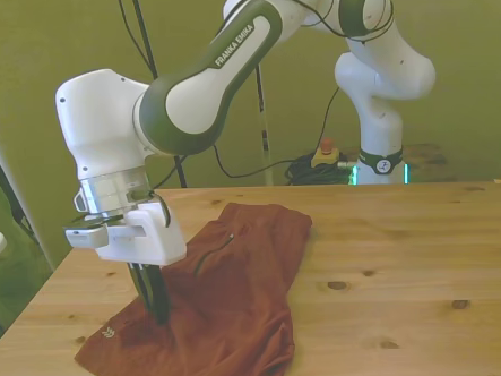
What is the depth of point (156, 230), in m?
0.54
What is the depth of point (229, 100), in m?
0.56
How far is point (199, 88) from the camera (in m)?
0.53
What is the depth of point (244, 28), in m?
0.58
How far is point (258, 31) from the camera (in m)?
0.59
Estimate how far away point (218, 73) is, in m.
0.55
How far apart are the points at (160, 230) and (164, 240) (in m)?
0.01
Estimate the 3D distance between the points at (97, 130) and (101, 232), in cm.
16.7
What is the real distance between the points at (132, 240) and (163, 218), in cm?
7.3
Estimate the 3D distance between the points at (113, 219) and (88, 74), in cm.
18.3
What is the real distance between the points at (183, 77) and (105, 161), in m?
0.15
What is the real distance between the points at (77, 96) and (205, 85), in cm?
15.6
